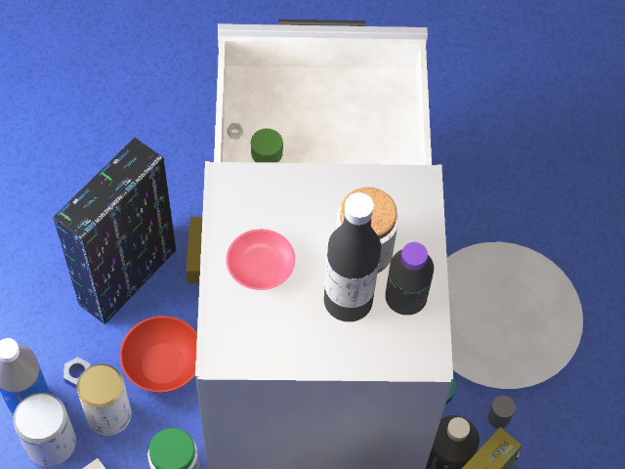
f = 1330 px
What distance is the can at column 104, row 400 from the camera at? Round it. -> 1.9 m.
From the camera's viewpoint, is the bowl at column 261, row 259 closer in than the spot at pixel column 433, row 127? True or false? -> True.
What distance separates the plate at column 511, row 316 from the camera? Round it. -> 2.1 m.
